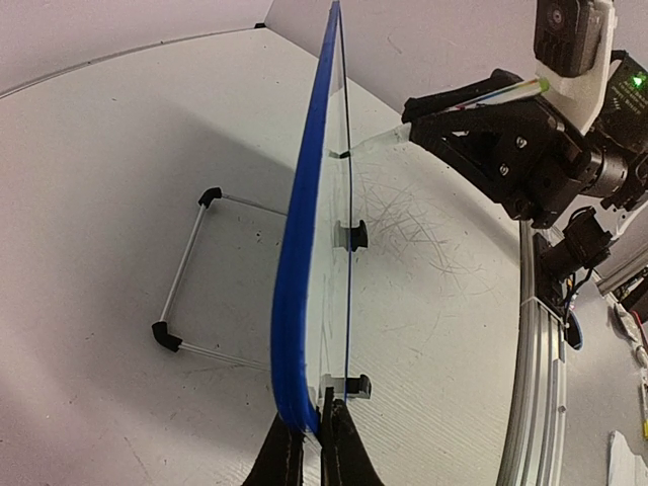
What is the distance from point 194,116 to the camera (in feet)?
1.297

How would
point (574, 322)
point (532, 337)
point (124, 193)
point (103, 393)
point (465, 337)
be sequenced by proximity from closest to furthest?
point (103, 393) < point (124, 193) < point (465, 337) < point (532, 337) < point (574, 322)

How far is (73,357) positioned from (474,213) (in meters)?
0.597

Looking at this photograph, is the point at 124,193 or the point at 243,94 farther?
the point at 243,94

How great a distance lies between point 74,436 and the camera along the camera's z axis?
159 millimetres

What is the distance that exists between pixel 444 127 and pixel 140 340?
243 millimetres

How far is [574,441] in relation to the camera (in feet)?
1.088

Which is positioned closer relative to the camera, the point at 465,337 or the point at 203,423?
the point at 203,423

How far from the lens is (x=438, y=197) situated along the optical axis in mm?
533

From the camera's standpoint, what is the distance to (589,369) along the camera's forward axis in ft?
1.474

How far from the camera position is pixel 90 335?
20.4cm

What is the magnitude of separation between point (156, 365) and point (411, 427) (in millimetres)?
221

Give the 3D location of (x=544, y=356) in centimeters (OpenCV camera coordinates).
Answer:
(32.2, 16.9, 39.2)

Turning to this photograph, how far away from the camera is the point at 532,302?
461 mm

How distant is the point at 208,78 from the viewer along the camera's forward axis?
1.522ft

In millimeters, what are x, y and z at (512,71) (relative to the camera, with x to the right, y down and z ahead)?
(391, -328, 553)

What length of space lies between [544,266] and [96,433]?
0.663m
